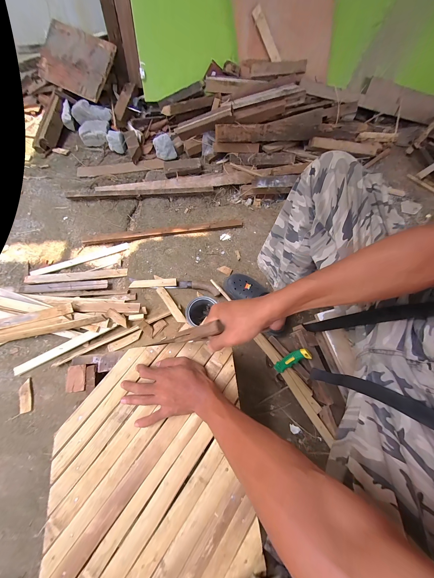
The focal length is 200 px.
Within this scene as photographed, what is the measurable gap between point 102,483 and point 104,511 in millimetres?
37

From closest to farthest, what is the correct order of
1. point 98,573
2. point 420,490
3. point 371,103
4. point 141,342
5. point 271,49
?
point 420,490 < point 98,573 < point 141,342 < point 271,49 < point 371,103

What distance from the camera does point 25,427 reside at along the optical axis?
0.629 m

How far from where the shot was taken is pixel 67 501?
0.335 m

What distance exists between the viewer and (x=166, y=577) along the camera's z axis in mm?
307

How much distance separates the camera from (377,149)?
1.057m

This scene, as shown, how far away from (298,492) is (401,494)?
158mm

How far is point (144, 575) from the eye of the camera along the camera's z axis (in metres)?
0.307

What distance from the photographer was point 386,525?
156mm

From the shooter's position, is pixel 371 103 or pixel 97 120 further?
pixel 371 103

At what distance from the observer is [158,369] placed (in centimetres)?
38.0

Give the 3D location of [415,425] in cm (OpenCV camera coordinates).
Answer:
(27.6, 19.0, 27.7)

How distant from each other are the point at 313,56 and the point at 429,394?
1.278m

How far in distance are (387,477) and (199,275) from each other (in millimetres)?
682

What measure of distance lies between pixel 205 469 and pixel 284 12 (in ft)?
5.021

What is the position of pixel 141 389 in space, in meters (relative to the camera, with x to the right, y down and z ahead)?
(-0.141, 0.187, 0.370)

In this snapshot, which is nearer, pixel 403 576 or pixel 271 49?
pixel 403 576

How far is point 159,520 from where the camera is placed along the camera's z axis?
33.1 cm

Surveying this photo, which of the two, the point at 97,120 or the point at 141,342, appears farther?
the point at 97,120

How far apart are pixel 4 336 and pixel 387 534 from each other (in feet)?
3.263

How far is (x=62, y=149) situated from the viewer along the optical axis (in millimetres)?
994

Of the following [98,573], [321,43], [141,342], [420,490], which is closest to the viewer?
[420,490]

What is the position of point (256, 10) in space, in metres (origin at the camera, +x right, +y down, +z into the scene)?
(0.153, -1.070, 0.767)
